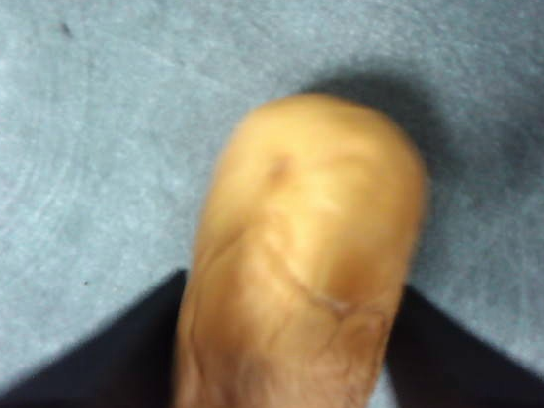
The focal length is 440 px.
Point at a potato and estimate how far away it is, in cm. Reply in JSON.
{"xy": [310, 225], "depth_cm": 8.0}
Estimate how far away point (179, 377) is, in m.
0.09
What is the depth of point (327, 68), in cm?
12.2
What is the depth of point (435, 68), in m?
0.12
